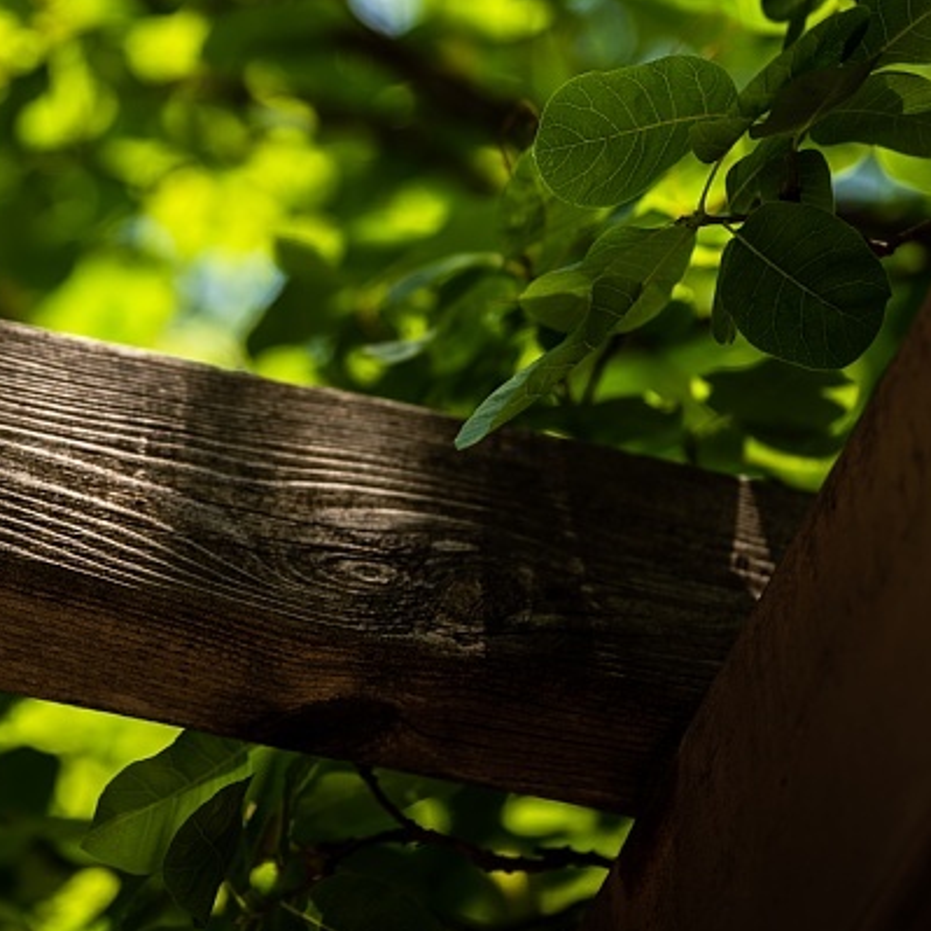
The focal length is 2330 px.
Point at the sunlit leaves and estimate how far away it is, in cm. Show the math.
Pixel: (626, 127)
Edge pixels: (540, 173), (729, 75)
Size in pixels = sqrt((729 - 540)^2 + (173 - 75)^2) = 213 px
Physical size: about 4.6 cm
Distance = focal length * physical size / size in pixels = 2330 * 4.6 / 213 = 50.3 cm
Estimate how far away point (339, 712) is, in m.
0.537
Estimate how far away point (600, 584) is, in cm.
56.2
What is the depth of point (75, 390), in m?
0.562
